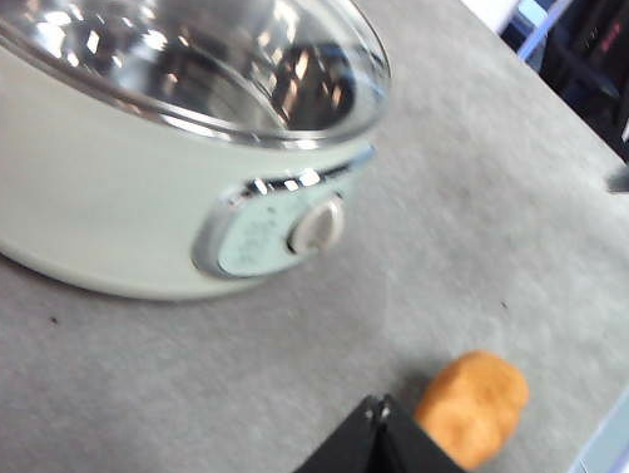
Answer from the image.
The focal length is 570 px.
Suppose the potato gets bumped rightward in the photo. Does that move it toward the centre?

no

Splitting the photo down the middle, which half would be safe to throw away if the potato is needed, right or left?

left

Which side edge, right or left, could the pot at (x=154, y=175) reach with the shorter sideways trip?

left

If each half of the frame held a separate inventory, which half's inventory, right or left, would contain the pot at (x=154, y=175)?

left

